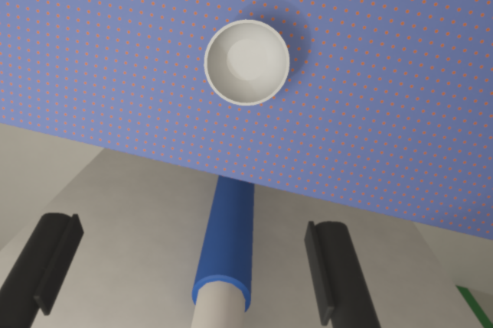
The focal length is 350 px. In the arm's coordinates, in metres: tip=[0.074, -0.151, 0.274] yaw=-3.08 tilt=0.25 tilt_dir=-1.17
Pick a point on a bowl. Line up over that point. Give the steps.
Bowl: at (246, 62)
Where the gripper would land: (240, 62)
Gap right in the image ≈ 0.008 m
Gap up in the image ≈ 0.001 m
Image right, in the arm's axes = (cos(yaw), sin(yaw)) = (cos(-3.08), sin(-3.08)) = (-0.998, -0.062)
Image up, in the arm's axes = (-sin(yaw), cos(yaw)) = (0.062, -0.998)
Move = gap right · image right + gap up · image up = 0.008 · (-0.998, -0.062) + 0.001 · (0.062, -0.998) = (-0.008, -0.001) m
New position = tip + move = (0.074, -0.151) + (-0.008, -0.001) = (0.066, -0.152) m
Distance to move = √((-0.008)² + (-0.001)²) = 0.008 m
Lined up to begin with (within 0.02 m)? 0.008 < 0.02, so yes
